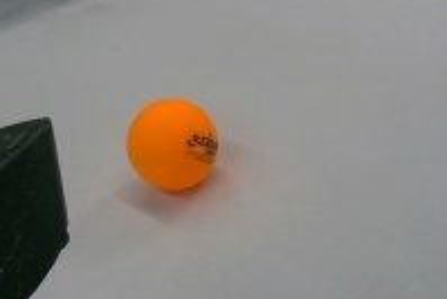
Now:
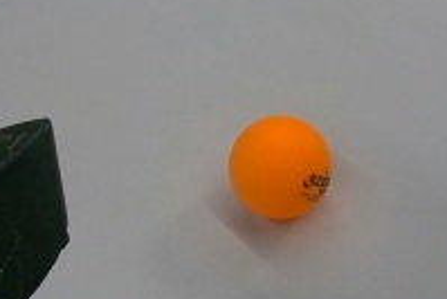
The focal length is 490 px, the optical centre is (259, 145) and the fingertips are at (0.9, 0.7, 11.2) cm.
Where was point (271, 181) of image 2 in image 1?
[160, 147]
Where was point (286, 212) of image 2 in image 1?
[181, 179]
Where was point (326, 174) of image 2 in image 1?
[210, 136]
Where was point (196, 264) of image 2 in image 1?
[106, 240]
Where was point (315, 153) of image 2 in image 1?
[198, 120]
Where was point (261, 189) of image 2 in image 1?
[154, 160]
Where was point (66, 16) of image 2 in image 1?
out of view
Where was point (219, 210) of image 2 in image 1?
[127, 197]
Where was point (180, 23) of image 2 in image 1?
[94, 79]
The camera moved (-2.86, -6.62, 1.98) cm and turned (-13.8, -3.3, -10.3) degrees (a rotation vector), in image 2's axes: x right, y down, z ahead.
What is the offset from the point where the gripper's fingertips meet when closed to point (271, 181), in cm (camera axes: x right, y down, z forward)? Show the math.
Match in image 1: (160, 147)
Lens distortion: small
With the camera's turn undone = (160, 147) rotated by (13.8, 3.3, 10.3) degrees = (198, 12)
Disparity in y = 12 - 181 = -169 px
Pixels from centre = 12 - 145 = -133 px
Depth = (focal length * move down - pixels from centre * move ahead) / disparity = (490 * (-6.62) - (-133) * 1.98) / (-169) = (-3243.8 - (-263.34)) / (-169) = -2980.46 / (-169) = 17.6 cm
Right of the camera = (x - centre x) * depth / focal length = (271 - 259) * 17.6 / 490 = 0.4 cm
Down from the camera = (y - centre y) * depth / focal length = (181 - 145) * 17.6 / 490 = 1.3 cm
From the fingertips = (right, down, depth) - fingertips = (0.4, 1.3, 17.6) - (0.9, 0.7, 11.2) = (-0.5, 0.6, 6.4) cm
If I closed now, would that point be between the fingertips? no
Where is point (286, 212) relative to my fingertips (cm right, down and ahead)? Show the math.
Match in image 1: (181, 179)
Lens distortion: small
With the camera's turn undone = (181, 179) rotated by (13.8, 3.3, 10.3) degrees = (215, 49)
Disparity in y = 49 - 212 = -163 px
Pixels from centre = 49 - 145 = -96 px
Depth = (focal length * move down - pixels from centre * move ahead) / disparity = (490 * (-6.62) - (-96) * 1.98) / (-163) = (-3243.8 - (-190.08)) / (-163) = -3053.72 / (-163) = 18.7 cm
Right of the camera = (x - centre x) * depth / focal length = (286 - 259) * 18.7 / 490 = 1.0 cm
Down from the camera = (y - centre y) * depth / focal length = (212 - 145) * 18.7 / 490 = 2.6 cm
From the fingertips = (right, down, depth) - fingertips = (1.0, 2.6, 18.7) - (0.9, 0.7, 11.2) = (0.1, 1.9, 7.5) cm
If I closed now, would that point be between the fingertips? no
